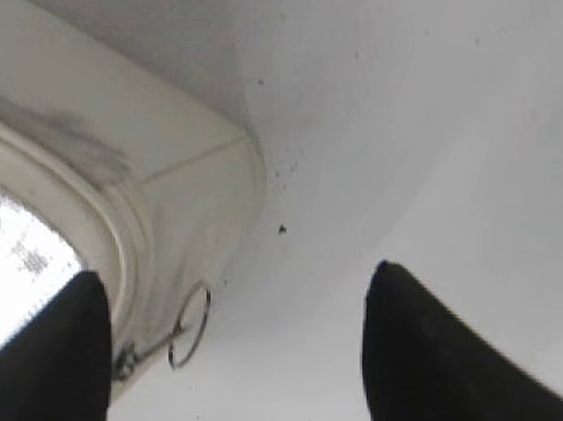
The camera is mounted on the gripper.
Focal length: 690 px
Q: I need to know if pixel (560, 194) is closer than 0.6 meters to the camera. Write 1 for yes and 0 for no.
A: 1
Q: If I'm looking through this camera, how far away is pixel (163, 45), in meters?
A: Approximately 0.302 meters
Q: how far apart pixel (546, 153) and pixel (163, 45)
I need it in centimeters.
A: Approximately 16.5 centimeters
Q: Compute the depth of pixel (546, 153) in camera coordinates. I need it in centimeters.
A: Approximately 26.6 centimeters
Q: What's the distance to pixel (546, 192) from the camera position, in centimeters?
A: Approximately 26.9 centimeters
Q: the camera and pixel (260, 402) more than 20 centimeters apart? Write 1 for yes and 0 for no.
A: 1
